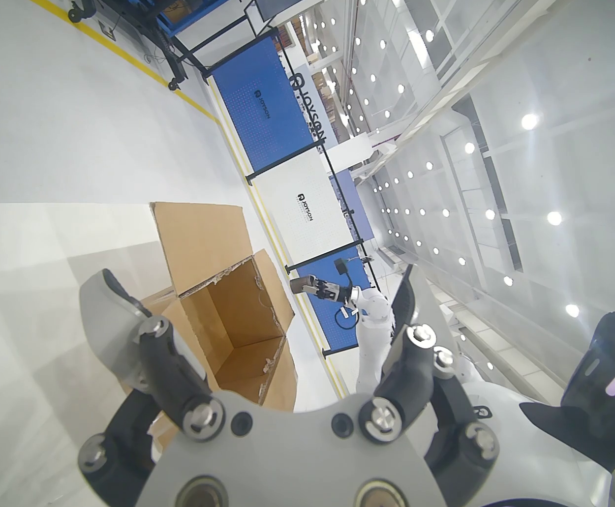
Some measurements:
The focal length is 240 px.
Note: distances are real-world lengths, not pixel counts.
Straight-line distance, pixel (369, 153) to pixel (249, 196): 3.9 metres.
Of pixel (505, 133) and pixel (278, 64), the lower depth value goes to pixel (278, 64).
How much farther pixel (491, 221) is than pixel (249, 196) from the camera: 2.1 metres.
The depth of pixel (369, 153) is 5.8 metres.
The direct distance between pixel (505, 133) and pixel (391, 267) works out to 4.0 metres.
Comparing pixel (292, 110) with pixel (391, 267), the object at greater depth is pixel (391, 267).
